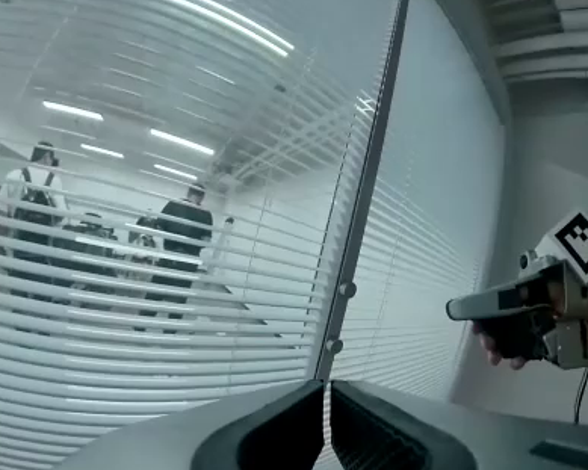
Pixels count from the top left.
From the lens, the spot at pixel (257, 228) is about 349 mm away.
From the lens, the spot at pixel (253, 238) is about 336 mm away.
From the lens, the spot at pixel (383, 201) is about 491 mm away.
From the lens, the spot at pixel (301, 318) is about 390 mm away.
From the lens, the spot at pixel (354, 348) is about 468 mm away.
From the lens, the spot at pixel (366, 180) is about 426 mm away.
